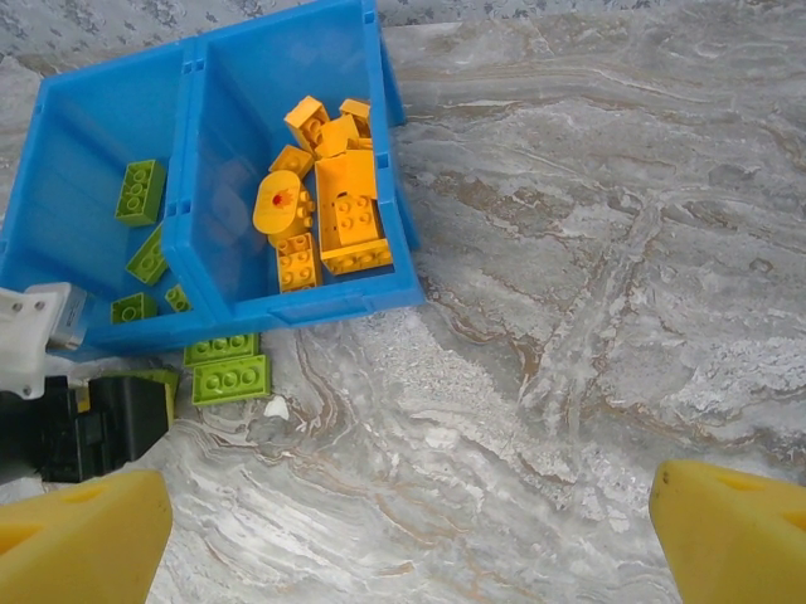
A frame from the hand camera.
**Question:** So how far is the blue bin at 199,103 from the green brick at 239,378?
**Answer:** 8.5 inches

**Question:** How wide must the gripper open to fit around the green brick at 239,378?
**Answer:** 1.4 inches

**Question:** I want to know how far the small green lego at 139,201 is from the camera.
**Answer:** 18.6 inches

